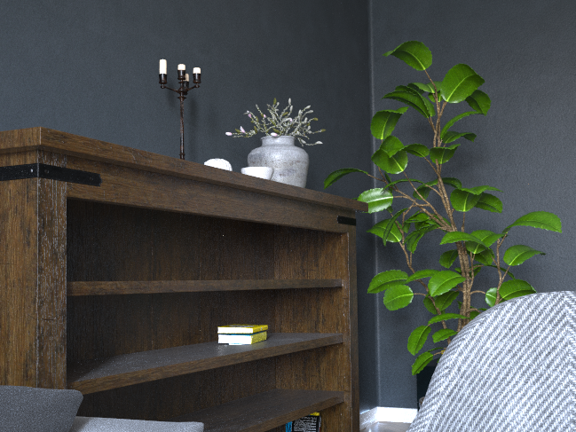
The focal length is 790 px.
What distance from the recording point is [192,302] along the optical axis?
9.51 ft

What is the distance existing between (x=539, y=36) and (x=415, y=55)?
122 cm

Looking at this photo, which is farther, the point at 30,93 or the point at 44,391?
the point at 30,93

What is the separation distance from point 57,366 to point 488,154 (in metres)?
3.28

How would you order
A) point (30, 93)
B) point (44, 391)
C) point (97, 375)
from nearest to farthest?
point (44, 391), point (97, 375), point (30, 93)

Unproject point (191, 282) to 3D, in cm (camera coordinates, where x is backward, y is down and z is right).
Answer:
(-228, 19, -28)

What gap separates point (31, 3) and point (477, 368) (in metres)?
1.72

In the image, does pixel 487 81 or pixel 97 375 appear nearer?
pixel 97 375

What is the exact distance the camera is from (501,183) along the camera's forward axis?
4446 millimetres

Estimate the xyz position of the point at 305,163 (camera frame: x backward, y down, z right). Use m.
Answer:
(-3.06, -0.20, 0.07)

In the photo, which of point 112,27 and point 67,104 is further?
point 112,27

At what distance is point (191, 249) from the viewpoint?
2914 mm

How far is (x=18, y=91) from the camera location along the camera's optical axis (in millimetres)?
2261

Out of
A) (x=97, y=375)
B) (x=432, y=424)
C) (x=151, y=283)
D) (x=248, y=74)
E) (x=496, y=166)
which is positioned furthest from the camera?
(x=496, y=166)

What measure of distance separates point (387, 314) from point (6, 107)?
9.75 ft

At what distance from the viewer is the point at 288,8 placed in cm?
385

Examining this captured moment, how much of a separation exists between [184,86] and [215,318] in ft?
2.91

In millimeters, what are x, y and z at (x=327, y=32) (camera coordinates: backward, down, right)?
(-4272, -993, 213)

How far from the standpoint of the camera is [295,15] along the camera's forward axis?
392 cm

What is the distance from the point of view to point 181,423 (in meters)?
1.39

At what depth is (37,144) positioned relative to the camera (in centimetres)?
168

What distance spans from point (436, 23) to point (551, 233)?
4.68ft

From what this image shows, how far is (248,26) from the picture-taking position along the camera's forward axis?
11.4 feet
